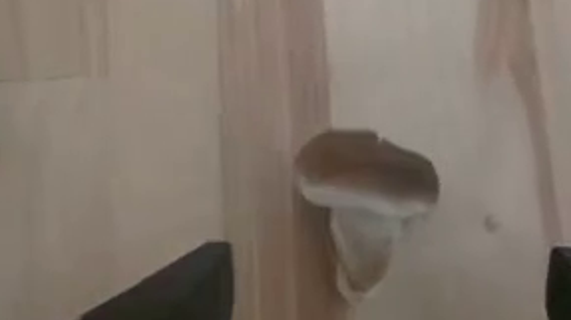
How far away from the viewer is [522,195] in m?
0.137

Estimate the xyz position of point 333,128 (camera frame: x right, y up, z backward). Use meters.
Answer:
(0.011, 0.007, -0.139)

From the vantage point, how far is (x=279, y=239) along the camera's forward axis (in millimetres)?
135

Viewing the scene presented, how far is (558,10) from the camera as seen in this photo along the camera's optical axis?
0.145m

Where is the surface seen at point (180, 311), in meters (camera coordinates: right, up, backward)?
(-0.012, -0.018, -0.079)

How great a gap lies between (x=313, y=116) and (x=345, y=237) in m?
0.032

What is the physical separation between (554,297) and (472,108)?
53 mm

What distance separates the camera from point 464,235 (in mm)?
135

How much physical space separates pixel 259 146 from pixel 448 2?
0.054 metres

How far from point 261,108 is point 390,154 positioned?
0.033 meters

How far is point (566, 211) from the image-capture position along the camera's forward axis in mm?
136

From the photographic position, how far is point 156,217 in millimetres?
136

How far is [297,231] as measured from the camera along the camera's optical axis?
13.6 cm

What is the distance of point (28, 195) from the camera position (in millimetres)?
137

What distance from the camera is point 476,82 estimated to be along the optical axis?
14.2cm

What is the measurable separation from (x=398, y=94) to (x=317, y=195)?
0.120 feet

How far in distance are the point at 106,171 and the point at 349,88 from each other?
5.4 cm

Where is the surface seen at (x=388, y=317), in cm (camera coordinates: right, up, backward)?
(2.2, -3.3, -13.3)
